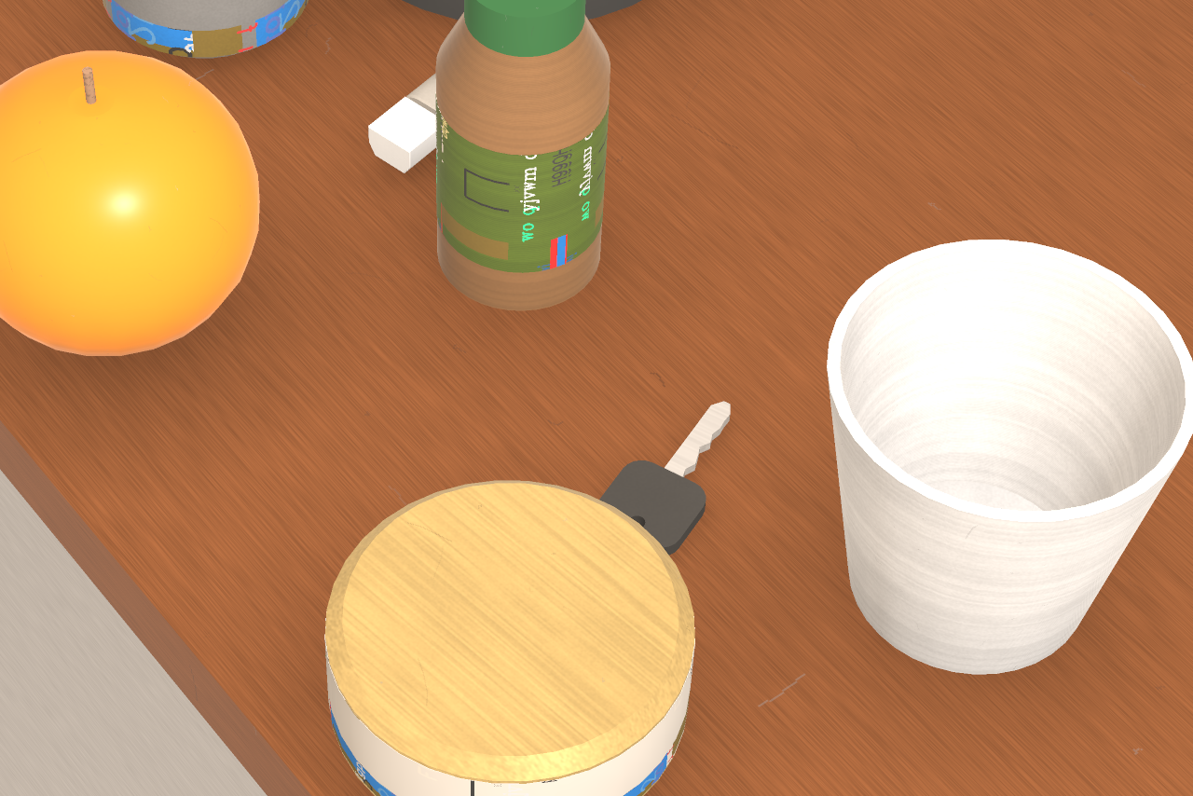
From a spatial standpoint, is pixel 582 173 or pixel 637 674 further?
pixel 582 173

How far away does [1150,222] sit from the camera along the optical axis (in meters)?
0.812

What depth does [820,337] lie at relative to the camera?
2.560 ft

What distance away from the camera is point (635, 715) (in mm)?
659

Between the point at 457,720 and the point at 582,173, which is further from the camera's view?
the point at 582,173

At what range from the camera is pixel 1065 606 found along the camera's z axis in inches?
27.15

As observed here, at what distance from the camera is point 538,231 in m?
0.760

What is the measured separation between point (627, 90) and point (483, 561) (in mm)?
201

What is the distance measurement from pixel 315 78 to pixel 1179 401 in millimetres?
283

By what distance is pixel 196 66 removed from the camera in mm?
838

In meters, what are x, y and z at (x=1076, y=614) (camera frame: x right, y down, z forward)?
(0.114, 0.052, 0.702)

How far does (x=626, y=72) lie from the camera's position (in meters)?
0.843

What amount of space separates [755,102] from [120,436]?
209mm

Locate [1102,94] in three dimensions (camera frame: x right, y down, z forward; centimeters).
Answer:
(14.5, -8.7, 84.4)

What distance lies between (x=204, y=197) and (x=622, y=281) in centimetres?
12.3

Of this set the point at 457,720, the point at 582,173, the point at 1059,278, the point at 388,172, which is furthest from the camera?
the point at 388,172

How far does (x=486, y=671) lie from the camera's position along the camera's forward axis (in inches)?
26.18
